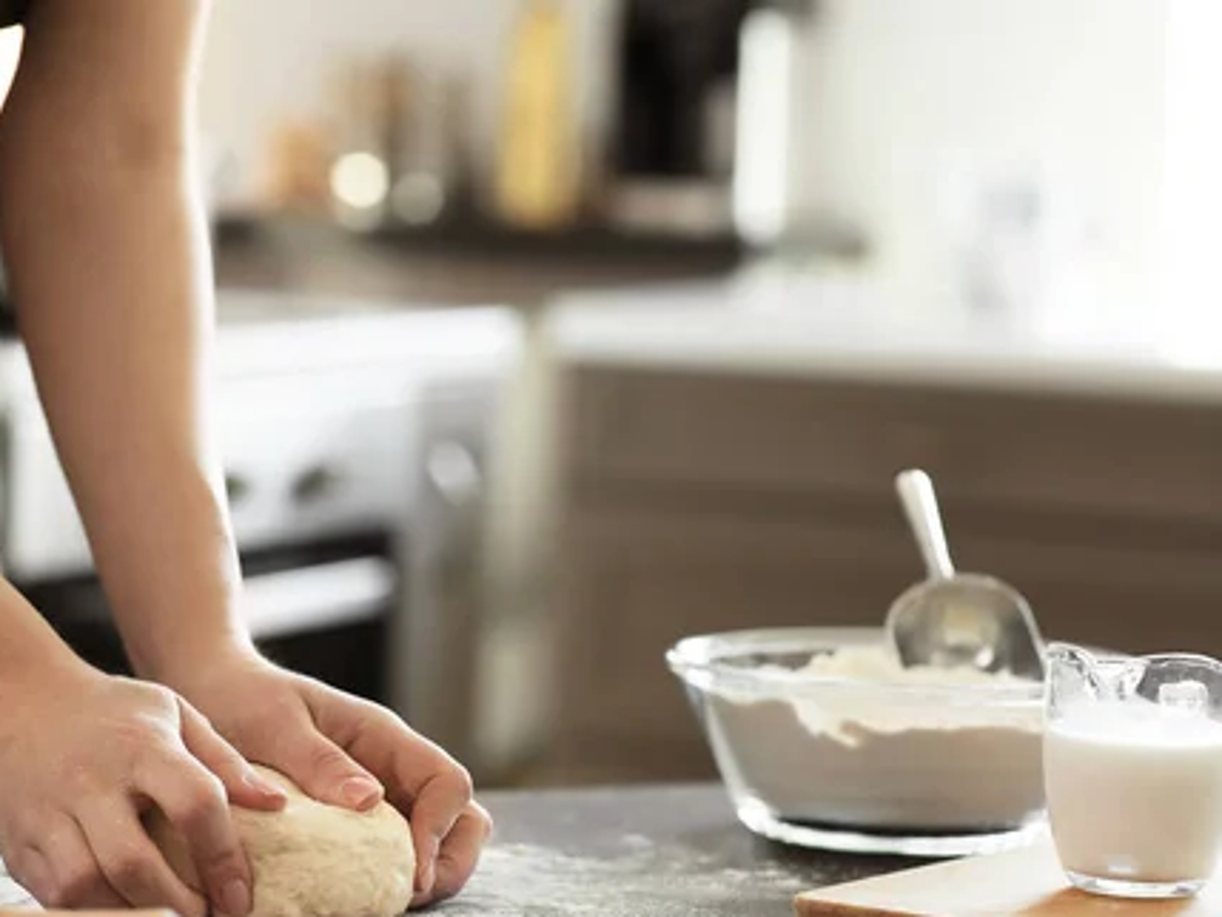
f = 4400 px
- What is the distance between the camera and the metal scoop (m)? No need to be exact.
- 2.0 metres
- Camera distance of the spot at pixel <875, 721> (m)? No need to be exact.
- 1.9 metres
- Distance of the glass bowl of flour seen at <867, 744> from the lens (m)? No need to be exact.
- 1.9 metres
